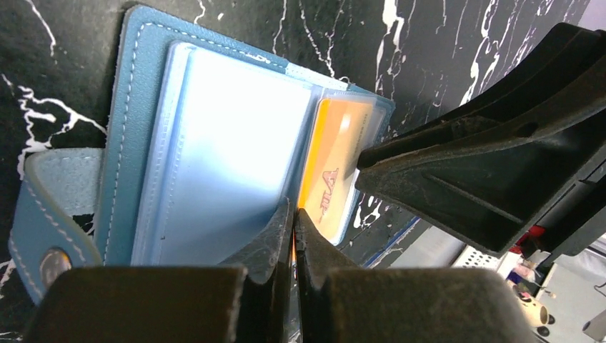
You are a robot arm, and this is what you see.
How far the fingers are from the wallet? Round it. Say it as you would aloud.
two inches
